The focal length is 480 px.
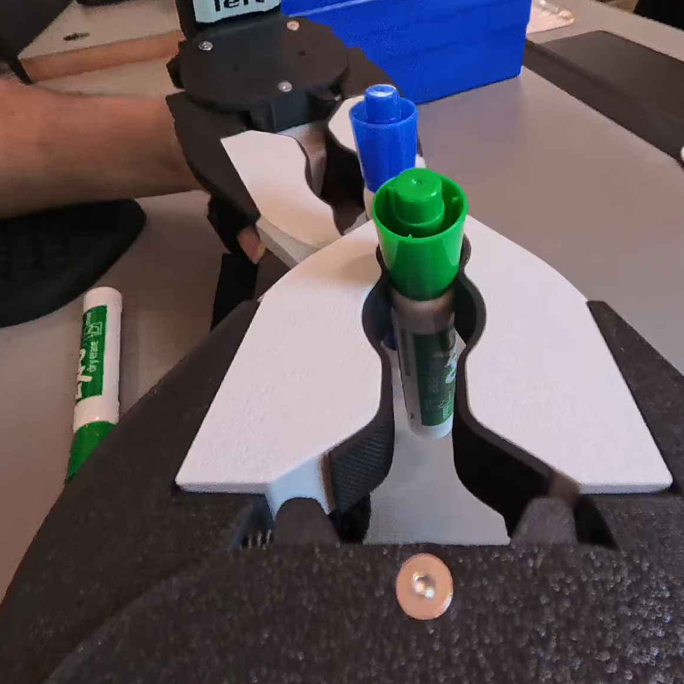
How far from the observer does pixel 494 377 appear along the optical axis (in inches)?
3.05

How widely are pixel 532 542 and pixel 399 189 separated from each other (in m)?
0.06

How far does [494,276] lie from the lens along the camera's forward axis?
97mm

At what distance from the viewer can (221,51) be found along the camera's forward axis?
0.20 meters

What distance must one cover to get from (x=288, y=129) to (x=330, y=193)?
0.117ft

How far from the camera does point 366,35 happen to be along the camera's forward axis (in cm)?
34.7

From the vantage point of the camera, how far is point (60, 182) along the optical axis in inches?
13.03

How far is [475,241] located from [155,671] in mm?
89

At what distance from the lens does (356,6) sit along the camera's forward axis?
0.33m

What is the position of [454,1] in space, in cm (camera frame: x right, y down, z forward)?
(9.2, -28.3, 34.0)

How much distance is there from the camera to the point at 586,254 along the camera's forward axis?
252mm

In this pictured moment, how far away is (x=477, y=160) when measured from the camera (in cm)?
33.6

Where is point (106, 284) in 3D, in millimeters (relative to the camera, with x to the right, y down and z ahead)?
(-143, -42, 329)

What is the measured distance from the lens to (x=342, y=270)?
104mm

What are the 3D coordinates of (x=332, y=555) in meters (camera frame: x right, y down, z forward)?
(0.000, 0.022, 0.059)

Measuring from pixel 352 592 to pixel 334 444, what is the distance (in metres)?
0.02
